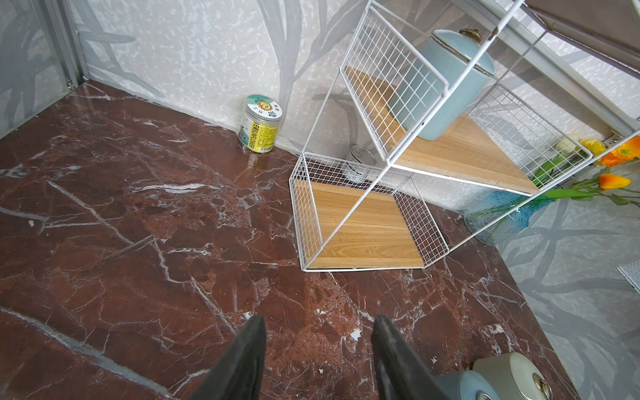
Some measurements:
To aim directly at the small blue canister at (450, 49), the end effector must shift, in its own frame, up.
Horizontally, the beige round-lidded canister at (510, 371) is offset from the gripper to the right.
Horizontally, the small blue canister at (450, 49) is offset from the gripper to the right.
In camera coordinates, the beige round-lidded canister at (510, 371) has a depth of 35.4 cm.
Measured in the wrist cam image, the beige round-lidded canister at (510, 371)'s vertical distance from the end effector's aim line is 30.0 cm down.
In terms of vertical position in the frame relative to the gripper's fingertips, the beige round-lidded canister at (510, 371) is further down.
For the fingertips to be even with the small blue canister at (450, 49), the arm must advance 19.7 cm.
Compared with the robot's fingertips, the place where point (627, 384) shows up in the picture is lower.
